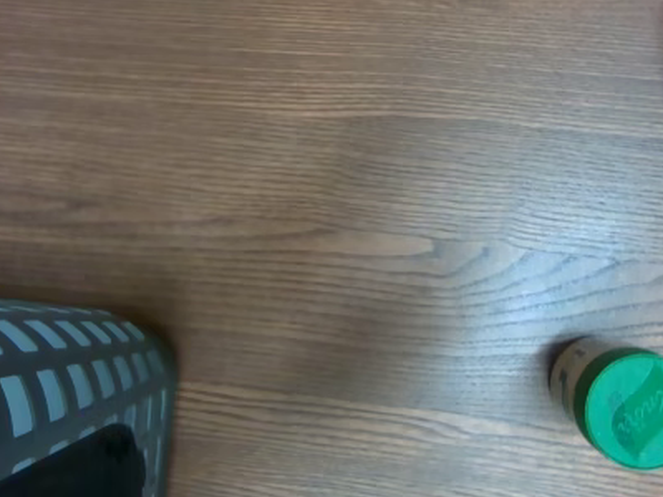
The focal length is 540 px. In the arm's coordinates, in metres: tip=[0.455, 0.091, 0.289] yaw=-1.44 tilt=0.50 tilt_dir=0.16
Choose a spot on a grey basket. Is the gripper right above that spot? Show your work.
Grey basket: at (7, 375)
Going straight down, the gripper lands at: (409, 331)
Error right in the image ≈ -0.150 m
Error up in the image ≈ -0.004 m
Image right, in the arm's axes = (cos(yaw), sin(yaw)) = (cos(-1.44), sin(-1.44)) = (0.130, -0.991)
Image up, in the arm's axes = (-sin(yaw), cos(yaw)) = (0.991, 0.130)
Move = error right * image right + error up * image up = -0.150 * (0.130, -0.991) + (-0.004) * (0.991, 0.130) = (-0.023, 0.148) m
Target = tip + move = (0.455, 0.091) + (-0.023, 0.148) = (0.432, 0.239) m
Length of the move = sqrt((-0.023)^2 + 0.148^2) = 0.150 m
Lined up (within 0.02 m)? 0.150 >= 0.02, so no
